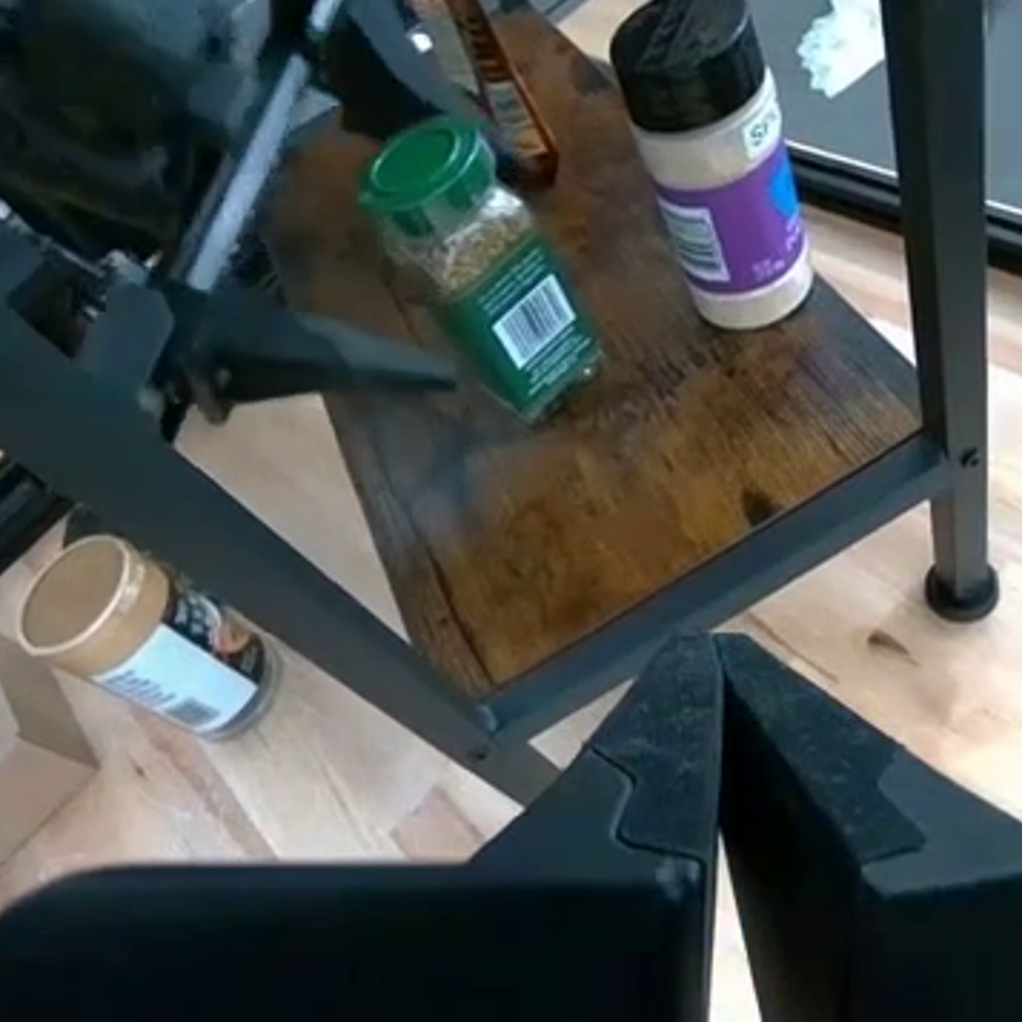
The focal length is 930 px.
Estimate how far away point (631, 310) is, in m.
0.39
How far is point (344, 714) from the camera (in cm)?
45.9
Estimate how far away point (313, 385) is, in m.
0.29
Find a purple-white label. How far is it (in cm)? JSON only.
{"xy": [737, 227], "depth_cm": 31.8}
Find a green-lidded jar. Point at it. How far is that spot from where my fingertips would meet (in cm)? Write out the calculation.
Where the fingertips would meet: at (718, 667), depth ≈ 10.9 cm
Green-lidded jar: at (482, 264), depth ≈ 31.4 cm
Forward = object depth − fingertip depth = 31.4 − 10.9 = 20.5 cm
Right of the fingertips ≈ -6.0 cm
Down from the fingertips ≈ -10.2 cm
Total distance = √(forward² + right² + down²) = √(20.5² + (-6.0)² + (-10.2)²) = 23.7 cm
